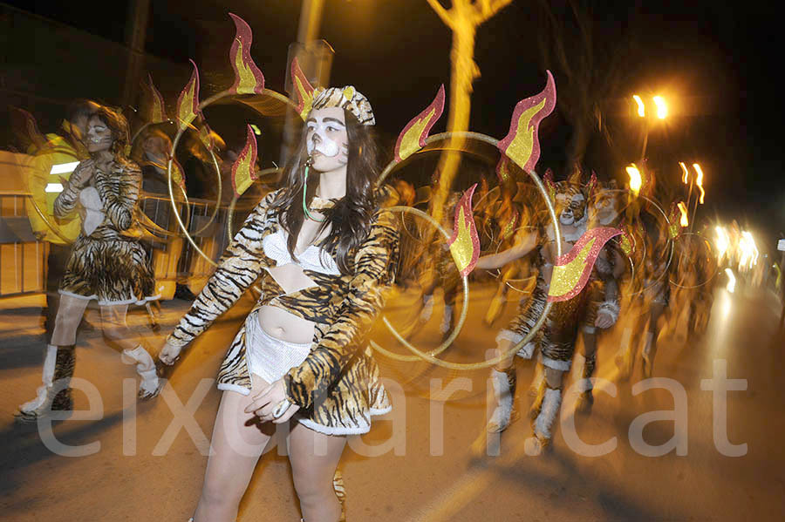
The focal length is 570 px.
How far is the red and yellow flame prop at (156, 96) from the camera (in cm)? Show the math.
Edge pixels: (148, 74), (158, 123)
Actual size ≈ 39.2 cm
Size in the image = √((158 - 148)² + (123 - 74)²) = 50 px
Depth = focal length × actual size / size in the image = 570 × 39.2 / 50 = 446.9 cm
